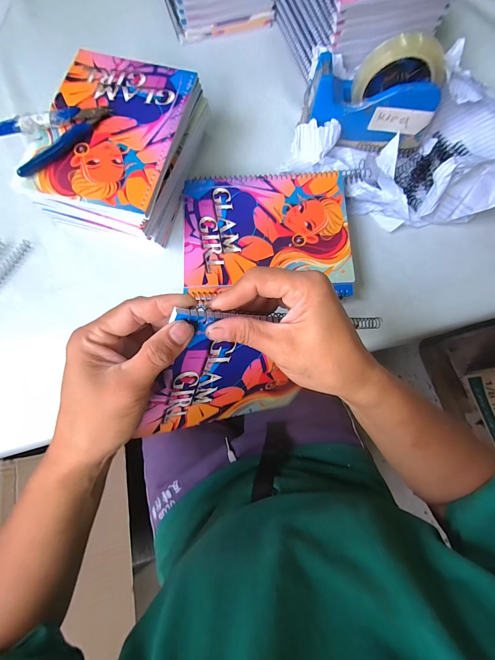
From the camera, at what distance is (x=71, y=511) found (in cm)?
20.6

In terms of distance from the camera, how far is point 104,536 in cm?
44.6

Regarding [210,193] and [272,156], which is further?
[272,156]

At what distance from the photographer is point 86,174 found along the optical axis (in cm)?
31.9

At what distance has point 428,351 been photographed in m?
1.119

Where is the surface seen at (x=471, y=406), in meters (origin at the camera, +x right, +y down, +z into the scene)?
(0.713, 0.243, 0.963)

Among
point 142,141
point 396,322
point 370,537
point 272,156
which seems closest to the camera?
point 370,537

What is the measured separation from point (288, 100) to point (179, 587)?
0.602m

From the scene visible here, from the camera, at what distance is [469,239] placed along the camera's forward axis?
1.306ft

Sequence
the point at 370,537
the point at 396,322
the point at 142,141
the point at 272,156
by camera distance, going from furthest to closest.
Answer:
the point at 272,156, the point at 396,322, the point at 142,141, the point at 370,537

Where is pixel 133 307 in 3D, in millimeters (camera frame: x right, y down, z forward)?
(-74, -14, 195)

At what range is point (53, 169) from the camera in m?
0.320

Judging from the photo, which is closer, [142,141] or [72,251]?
[142,141]

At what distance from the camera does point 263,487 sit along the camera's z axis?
14.14 inches

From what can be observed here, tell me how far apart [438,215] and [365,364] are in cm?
30.2

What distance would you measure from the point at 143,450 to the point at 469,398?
99.3cm

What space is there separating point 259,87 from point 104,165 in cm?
29.2

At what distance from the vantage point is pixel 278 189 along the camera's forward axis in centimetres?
37.6

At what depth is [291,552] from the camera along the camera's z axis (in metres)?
0.238

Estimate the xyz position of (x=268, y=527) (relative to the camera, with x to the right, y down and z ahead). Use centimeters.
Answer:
(2.0, 18.0, 27.5)

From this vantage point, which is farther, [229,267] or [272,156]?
[272,156]

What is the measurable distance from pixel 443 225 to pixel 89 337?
43.7cm

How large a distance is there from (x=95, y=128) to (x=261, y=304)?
287 mm
